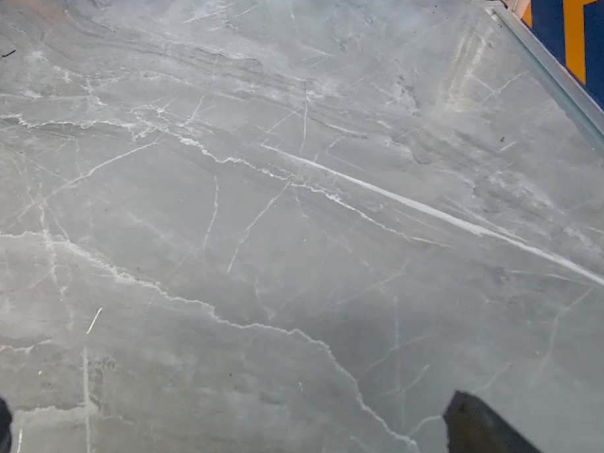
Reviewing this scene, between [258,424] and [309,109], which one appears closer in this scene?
[258,424]

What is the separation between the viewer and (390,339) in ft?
0.67

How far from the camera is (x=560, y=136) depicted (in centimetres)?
29.0

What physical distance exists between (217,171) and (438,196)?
0.12 m

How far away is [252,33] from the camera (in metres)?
0.33

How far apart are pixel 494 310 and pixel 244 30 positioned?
0.24 m

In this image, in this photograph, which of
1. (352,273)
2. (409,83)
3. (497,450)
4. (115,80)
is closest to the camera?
(497,450)

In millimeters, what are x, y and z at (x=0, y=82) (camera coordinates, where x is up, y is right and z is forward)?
(91, -206, 266)

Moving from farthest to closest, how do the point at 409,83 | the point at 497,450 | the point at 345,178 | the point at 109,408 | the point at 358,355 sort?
the point at 409,83, the point at 345,178, the point at 358,355, the point at 109,408, the point at 497,450

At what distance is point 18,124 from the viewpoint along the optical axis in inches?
9.71

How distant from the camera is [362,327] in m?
0.21

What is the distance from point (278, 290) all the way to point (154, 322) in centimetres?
5.7

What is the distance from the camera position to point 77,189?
0.23m

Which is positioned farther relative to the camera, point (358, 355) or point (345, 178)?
point (345, 178)

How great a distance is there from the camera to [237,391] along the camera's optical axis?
184mm

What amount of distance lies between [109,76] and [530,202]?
264 mm

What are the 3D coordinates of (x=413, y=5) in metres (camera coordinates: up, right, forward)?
(0.170, 0.089, 0.364)

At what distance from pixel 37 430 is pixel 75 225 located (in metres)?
0.09

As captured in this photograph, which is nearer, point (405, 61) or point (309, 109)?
point (309, 109)

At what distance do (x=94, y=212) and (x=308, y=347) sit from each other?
12.4cm

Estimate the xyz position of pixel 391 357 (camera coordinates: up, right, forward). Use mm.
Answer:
(-49, 34, 201)

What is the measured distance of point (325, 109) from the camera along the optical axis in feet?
0.93

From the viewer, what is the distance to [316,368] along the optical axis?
0.19 meters
